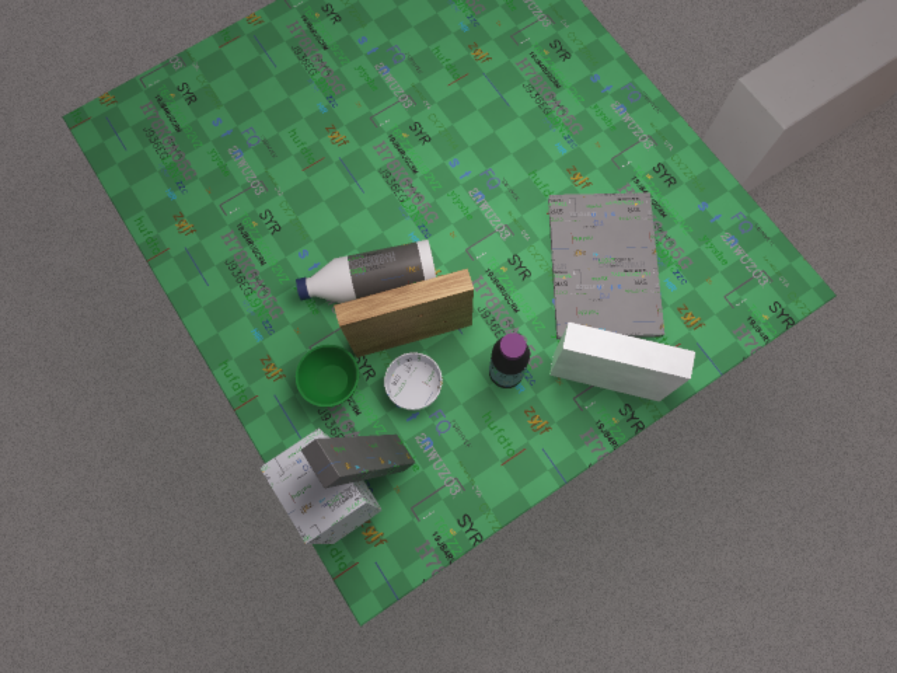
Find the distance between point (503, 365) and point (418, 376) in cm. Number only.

15

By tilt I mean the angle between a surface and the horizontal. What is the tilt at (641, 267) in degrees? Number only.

0

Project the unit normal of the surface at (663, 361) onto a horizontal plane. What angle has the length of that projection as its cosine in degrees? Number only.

90

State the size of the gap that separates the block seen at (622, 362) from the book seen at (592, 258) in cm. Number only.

2

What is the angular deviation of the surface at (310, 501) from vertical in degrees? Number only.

90

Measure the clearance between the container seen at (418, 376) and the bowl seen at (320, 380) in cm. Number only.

3

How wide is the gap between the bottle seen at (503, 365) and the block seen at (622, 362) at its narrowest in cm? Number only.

3

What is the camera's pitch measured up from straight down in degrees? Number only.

16

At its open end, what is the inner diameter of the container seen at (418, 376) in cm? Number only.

7

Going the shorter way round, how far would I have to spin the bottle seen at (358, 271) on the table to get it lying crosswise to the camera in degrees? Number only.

12

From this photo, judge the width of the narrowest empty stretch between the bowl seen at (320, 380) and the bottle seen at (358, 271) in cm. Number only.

6

